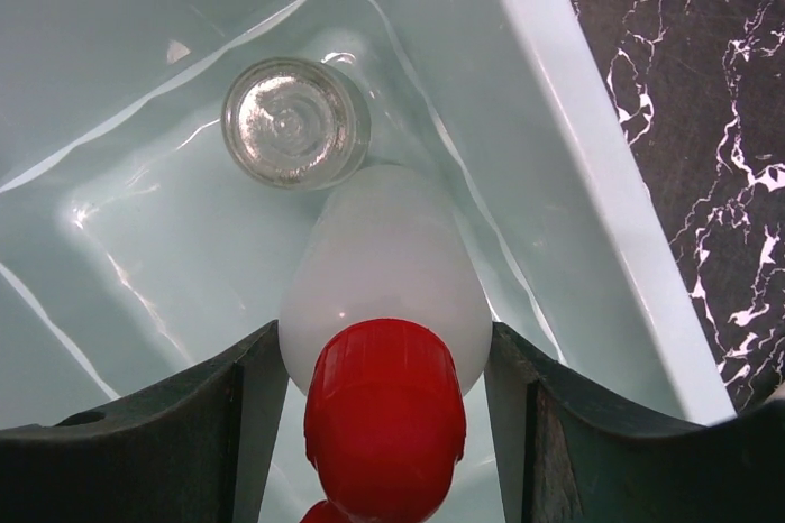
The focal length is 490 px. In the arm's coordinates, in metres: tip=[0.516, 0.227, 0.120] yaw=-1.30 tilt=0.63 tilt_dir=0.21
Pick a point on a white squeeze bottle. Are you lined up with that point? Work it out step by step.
White squeeze bottle: pixel (384, 320)
Spot straight below the gripper: (385, 331)
Offset right in the picture ~ 0.001 m
Offset up in the picture ~ 0.017 m
Picture right, in the arm's axes = (cos(yaw), sin(yaw)) = (cos(-1.30), sin(-1.30)) = (0.267, -0.964)
Picture up, in the arm's axes = (-sin(yaw), cos(yaw)) = (0.964, 0.267)
Move = offset right * picture right + offset up * picture up = 0.001 * (0.267, -0.964) + 0.017 * (0.964, 0.267) = (0.017, 0.004) m
Goal = tip + move = (0.516, 0.227) + (0.017, 0.004) = (0.533, 0.231) m
Distance to move = sqrt(0.017**2 + 0.004**2) = 0.017 m
Lined up (within 0.02 m)? 0.017 < 0.02, so yes
